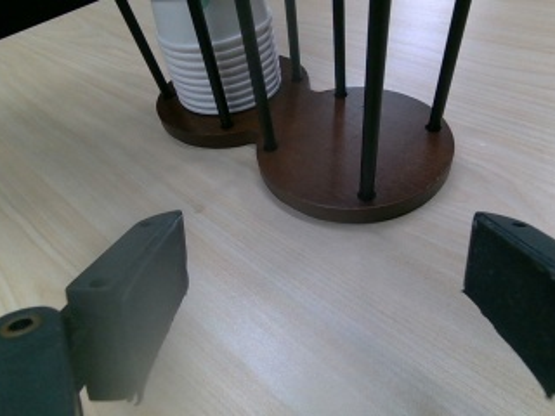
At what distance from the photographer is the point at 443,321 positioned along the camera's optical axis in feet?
0.466

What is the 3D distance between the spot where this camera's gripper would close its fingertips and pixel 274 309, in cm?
5.9

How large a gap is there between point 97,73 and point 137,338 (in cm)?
33.3

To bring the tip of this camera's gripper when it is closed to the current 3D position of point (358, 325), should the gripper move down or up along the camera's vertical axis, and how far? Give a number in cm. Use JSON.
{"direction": "down", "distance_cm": 3.9}

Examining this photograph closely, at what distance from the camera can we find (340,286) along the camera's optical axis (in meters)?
0.159

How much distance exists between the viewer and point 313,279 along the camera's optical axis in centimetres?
16.3

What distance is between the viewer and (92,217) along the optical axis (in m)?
0.211

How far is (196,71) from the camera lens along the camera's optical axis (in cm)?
21.8

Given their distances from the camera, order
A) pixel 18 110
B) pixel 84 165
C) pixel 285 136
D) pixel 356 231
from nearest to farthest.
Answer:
pixel 356 231 → pixel 285 136 → pixel 84 165 → pixel 18 110

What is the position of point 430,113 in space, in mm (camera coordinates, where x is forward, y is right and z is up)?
(198, 82, 51)

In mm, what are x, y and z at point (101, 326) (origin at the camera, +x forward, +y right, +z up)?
(64, -30, -20)

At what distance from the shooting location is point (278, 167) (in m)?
0.201

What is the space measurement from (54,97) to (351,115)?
9.81 inches

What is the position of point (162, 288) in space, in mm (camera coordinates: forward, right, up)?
(82, -25, -17)

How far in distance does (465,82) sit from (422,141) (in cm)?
8.8

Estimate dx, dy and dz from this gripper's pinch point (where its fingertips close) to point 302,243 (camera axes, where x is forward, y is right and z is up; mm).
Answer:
(65, -1, -10)

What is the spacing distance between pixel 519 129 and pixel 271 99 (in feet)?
0.491

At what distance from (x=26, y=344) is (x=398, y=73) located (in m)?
0.274

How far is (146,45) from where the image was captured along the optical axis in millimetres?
241

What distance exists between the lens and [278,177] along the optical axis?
19.5 cm

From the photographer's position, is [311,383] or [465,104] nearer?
[311,383]

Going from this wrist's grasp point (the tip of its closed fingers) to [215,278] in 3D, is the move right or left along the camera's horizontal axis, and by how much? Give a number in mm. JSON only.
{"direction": "left", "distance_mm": 41}

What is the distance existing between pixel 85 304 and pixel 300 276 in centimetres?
11.1

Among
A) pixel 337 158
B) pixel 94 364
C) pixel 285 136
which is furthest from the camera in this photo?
pixel 285 136

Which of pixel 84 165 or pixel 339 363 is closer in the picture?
pixel 339 363

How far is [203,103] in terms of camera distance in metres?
0.234

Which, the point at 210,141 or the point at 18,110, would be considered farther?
the point at 18,110
